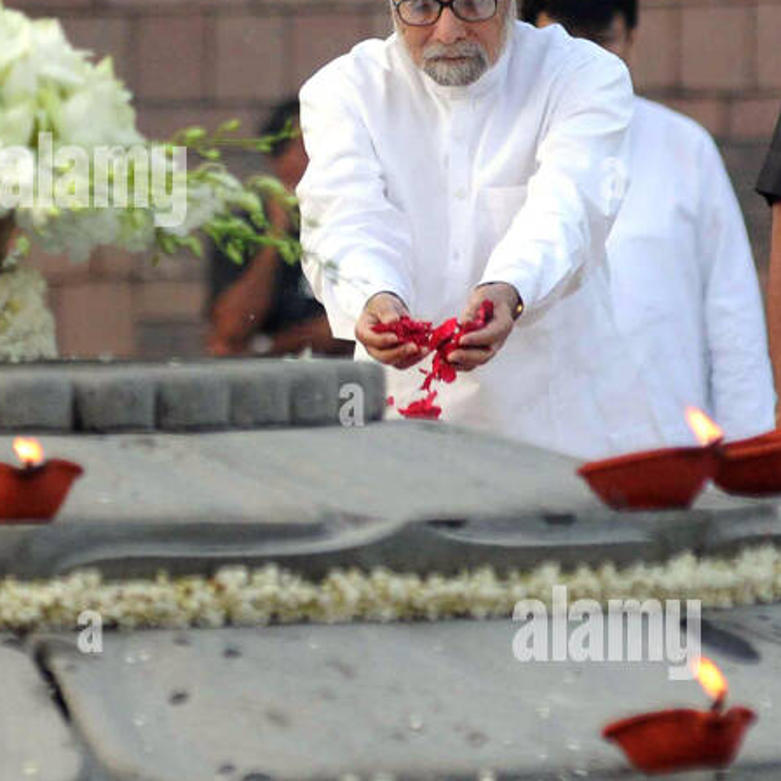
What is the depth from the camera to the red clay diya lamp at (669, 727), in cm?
430.9
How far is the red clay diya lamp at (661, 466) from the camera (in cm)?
527.3
